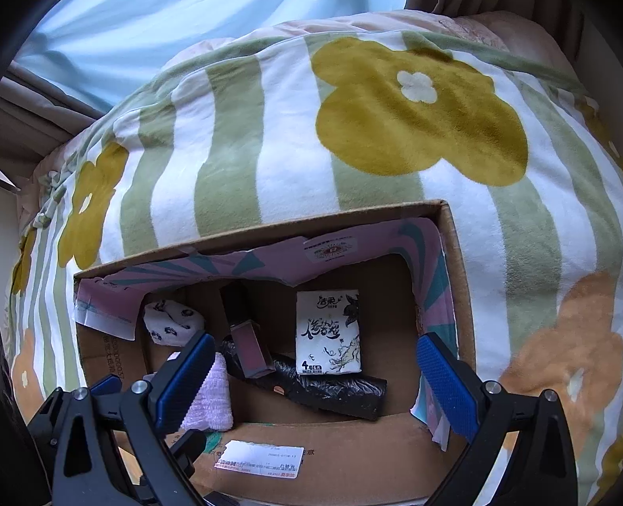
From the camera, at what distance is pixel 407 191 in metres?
0.185

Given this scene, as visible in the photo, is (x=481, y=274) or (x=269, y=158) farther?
(x=269, y=158)

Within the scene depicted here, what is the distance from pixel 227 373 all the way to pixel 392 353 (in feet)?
0.487

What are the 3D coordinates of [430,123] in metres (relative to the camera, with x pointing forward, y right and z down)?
(0.193, 0.115, -0.128)

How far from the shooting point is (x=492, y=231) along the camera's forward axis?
165 mm

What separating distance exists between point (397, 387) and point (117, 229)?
36.7 cm

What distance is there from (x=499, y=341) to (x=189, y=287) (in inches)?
11.89

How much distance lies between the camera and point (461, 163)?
0.594 ft

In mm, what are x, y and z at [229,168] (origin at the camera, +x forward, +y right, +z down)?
(223, -81, -85)

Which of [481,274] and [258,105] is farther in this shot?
[258,105]

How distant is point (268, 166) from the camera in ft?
0.706

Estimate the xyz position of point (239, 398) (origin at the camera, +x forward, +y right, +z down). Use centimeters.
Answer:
(19.7, -7.0, 14.0)

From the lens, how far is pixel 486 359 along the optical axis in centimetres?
16.3

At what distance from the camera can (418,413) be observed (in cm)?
15.5

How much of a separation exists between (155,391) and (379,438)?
0.532 ft

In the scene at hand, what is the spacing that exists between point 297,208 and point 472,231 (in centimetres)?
14.9

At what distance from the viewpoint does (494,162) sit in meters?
0.174

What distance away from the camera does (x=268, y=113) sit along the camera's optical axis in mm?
233

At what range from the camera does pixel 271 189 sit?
208 millimetres

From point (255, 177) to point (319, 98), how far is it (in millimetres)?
114
